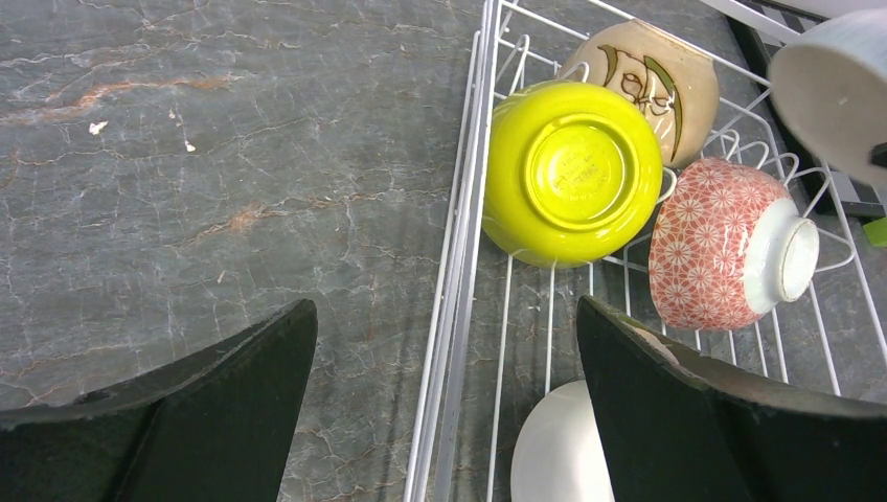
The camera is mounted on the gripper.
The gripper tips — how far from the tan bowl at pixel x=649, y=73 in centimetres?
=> around 20.9 cm
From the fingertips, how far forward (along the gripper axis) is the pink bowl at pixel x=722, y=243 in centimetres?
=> around 7.9 cm
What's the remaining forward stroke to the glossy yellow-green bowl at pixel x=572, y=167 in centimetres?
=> around 9.6 cm
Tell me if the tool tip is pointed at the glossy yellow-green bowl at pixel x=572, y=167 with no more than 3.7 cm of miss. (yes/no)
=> no
